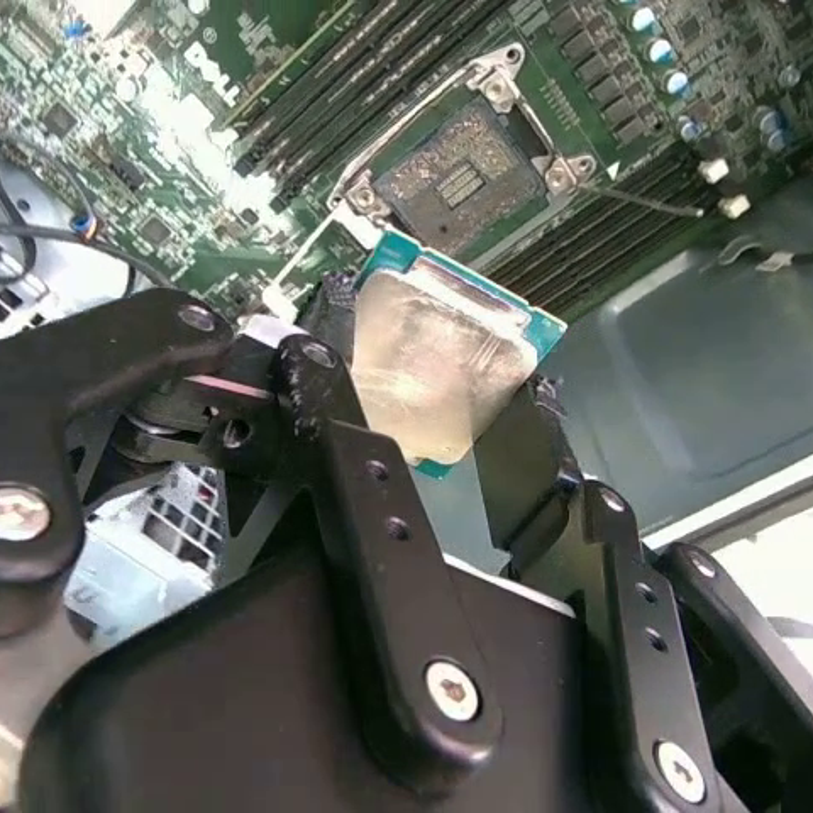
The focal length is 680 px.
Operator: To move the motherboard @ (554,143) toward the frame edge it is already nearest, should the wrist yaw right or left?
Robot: left
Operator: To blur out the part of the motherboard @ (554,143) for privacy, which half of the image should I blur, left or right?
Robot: right
